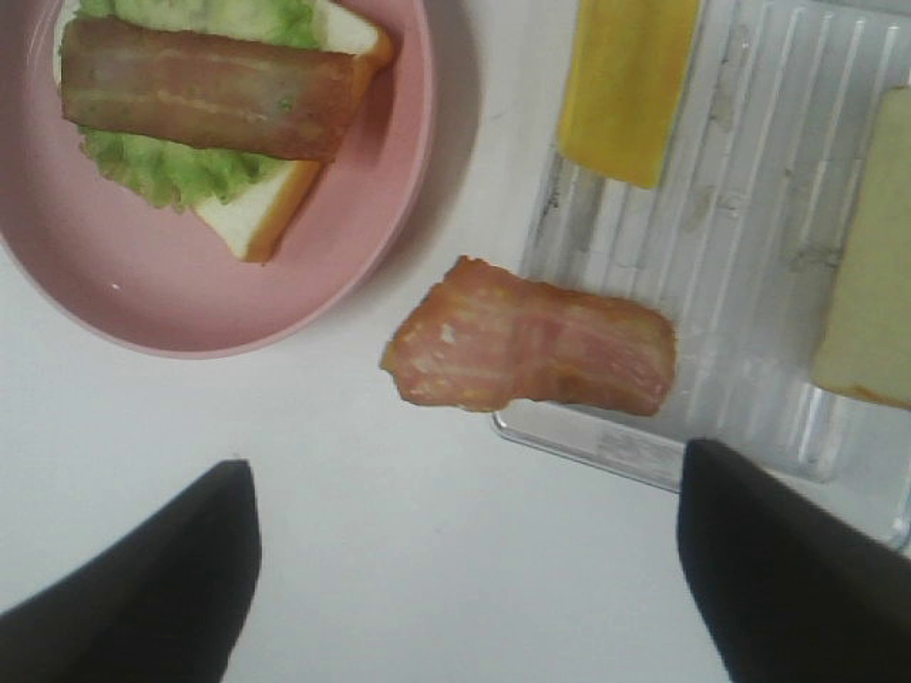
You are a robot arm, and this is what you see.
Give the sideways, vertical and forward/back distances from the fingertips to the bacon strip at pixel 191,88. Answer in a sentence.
In the tool frame, the bacon strip at pixel 191,88 is offset from the fingertips by 10 cm to the left, 6 cm up and 19 cm forward.

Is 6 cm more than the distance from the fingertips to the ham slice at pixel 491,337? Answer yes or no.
No.

